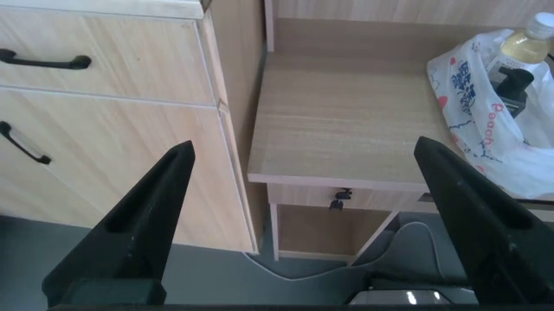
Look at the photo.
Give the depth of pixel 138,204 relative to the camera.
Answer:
Roughly 9.4 cm.
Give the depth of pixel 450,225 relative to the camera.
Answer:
Roughly 10.4 cm.
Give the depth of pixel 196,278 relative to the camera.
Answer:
Roughly 103.5 cm.
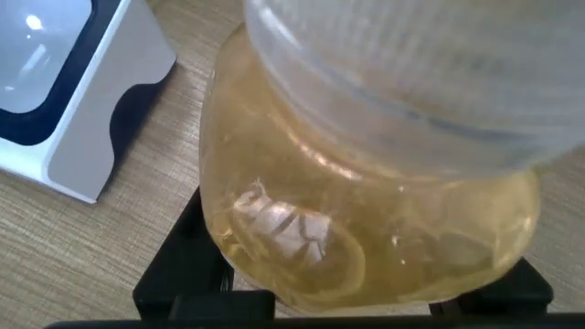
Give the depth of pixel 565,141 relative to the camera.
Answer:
Roughly 19.3 cm.
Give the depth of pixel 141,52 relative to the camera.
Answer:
Roughly 15.4 cm.
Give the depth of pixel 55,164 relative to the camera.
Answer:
Roughly 12.9 cm.
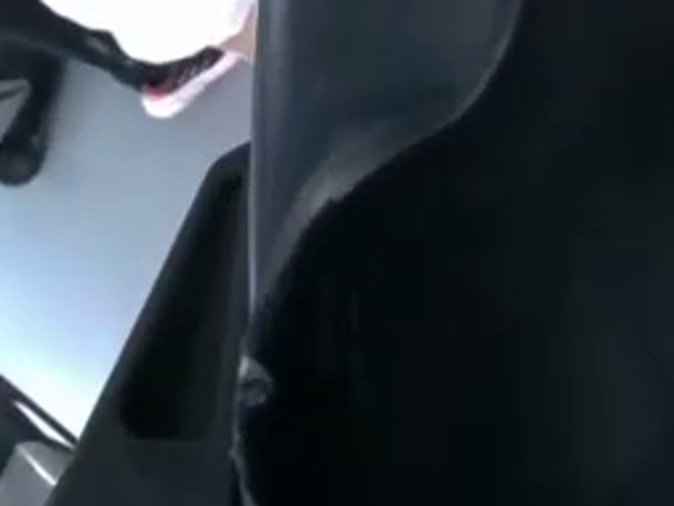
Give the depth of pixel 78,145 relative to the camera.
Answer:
Roughly 208.6 cm.
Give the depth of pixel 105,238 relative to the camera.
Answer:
Roughly 197.5 cm.
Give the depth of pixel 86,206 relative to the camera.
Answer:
Roughly 203.7 cm.
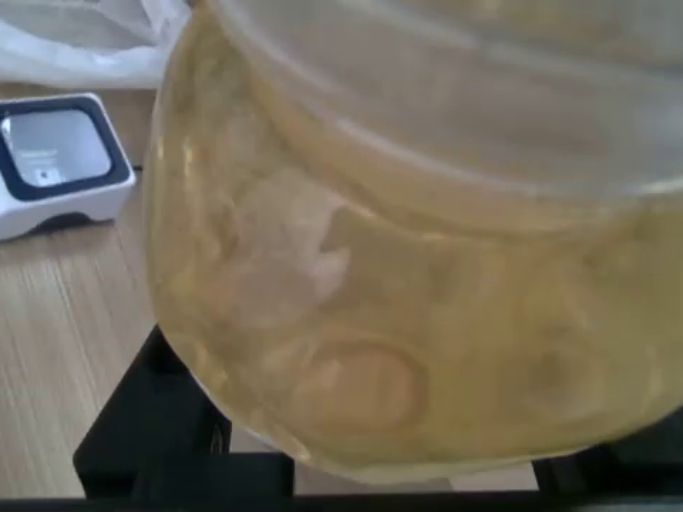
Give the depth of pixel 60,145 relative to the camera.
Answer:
Roughly 35.1 cm.
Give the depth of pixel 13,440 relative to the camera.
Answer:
Roughly 30.3 cm.
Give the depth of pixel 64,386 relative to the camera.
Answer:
Roughly 33.5 cm.
